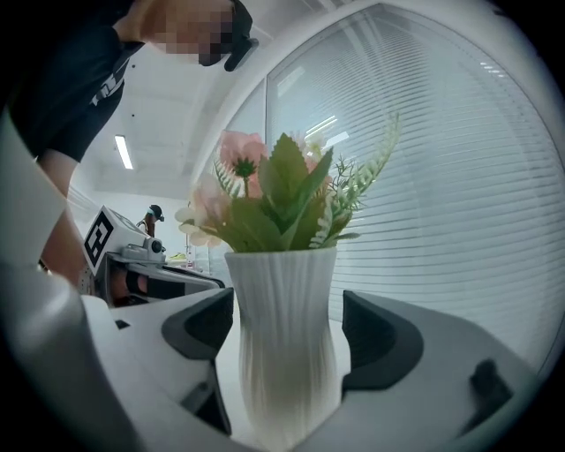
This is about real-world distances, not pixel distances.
Measured point to point, the point at (357, 120) and the point at (192, 117) are 3.03 metres apart.
Given the point at (389, 208) and the point at (357, 120), the farther one from the lens is the point at (357, 120).
Relative to the camera, the point at (360, 152) sits at a depth of 0.37 metres.
Measured from the camera, the point at (160, 198) is 3.04 metres away.
From the lens, the point at (160, 195) is about 3.03 metres away.
The distance from the camera to the point at (177, 240) is 3.17 metres.
